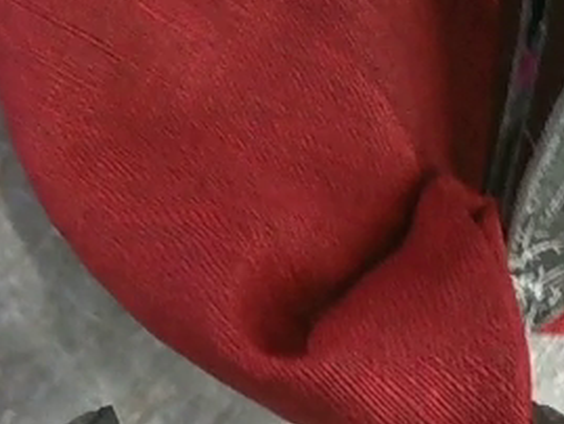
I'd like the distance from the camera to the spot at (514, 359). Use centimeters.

about 12.6 centimeters

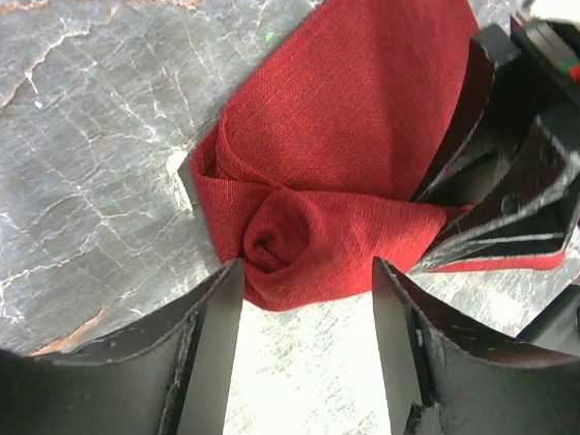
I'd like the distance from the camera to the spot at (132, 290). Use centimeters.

about 16.8 centimeters

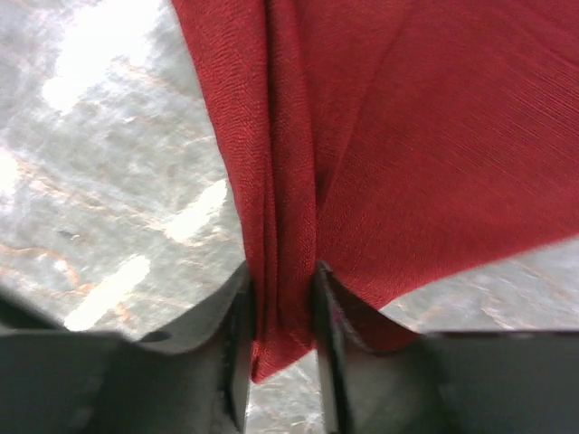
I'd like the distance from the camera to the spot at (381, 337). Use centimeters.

about 7.1 centimeters

